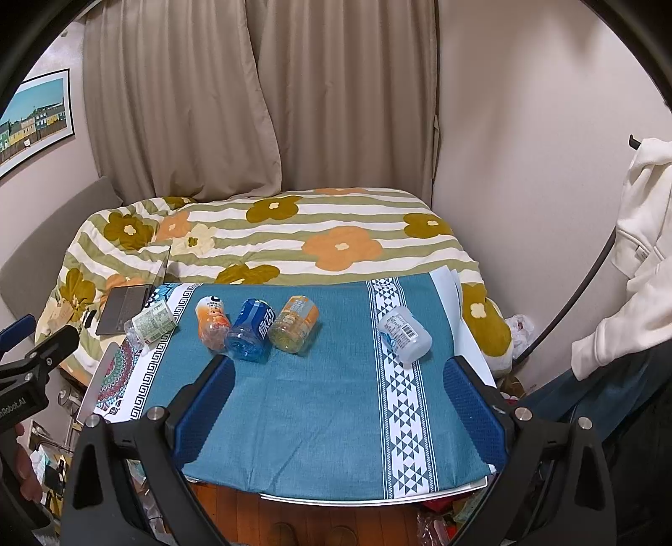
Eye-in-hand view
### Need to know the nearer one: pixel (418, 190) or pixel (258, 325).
Pixel (258, 325).

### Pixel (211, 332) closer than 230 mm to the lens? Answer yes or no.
No.

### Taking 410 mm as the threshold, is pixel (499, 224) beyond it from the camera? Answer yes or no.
Yes.

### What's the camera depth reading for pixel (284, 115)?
1191 mm.

